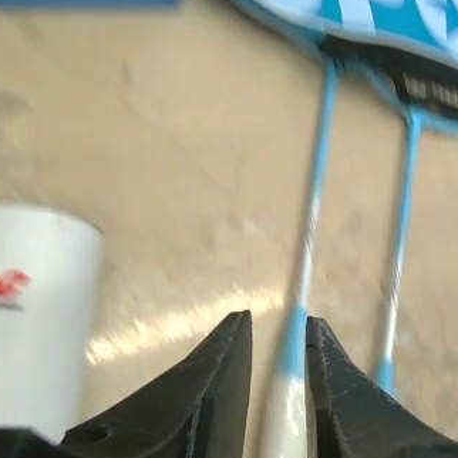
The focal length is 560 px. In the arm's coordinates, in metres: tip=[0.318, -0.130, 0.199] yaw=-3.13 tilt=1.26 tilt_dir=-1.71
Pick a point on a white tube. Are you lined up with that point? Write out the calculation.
White tube: at (16, 307)
Spot straight below the gripper: (144, 393)
Error right in the picture ≈ -0.070 m
Error up in the picture ≈ 0.026 m
Picture right, in the arm's axes = (cos(yaw), sin(yaw)) = (cos(-3.13), sin(-3.13)) = (-1.000, -0.012)
Picture up, in the arm's axes = (-sin(yaw), cos(yaw)) = (0.012, -1.000)
Move = error right · picture right + error up · picture up = -0.070 · (-1.000, -0.012) + 0.026 · (0.012, -1.000) = (0.070, -0.025) m
Goal = tip + move = (0.318, -0.130) + (0.070, -0.025) = (0.388, -0.155) m
Length of the move = √(0.070² + (-0.025)²) = 0.074 m
Lined up (within 0.02 m)? 0.074 ≥ 0.02, so no
